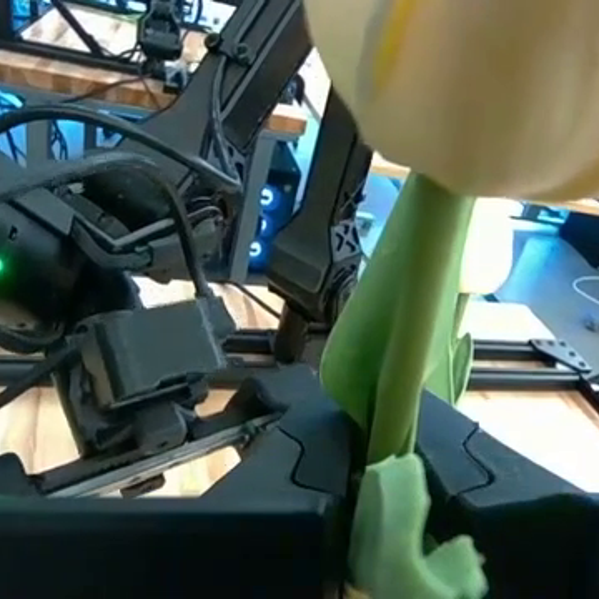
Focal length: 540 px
Q: how much to nudge the hand left or right for the cream tulip at (558,100)
Use a full sentence.
A: With respect to the gripper tips, the lateral displacement of the cream tulip at (558,100) is 16 mm to the right.
Q: Self-check: in my camera frame, up or down to aim at the cream tulip at (558,100)? Use a full sentence.
A: In the wrist camera frame, the gripper points at the cream tulip at (558,100) by going up.
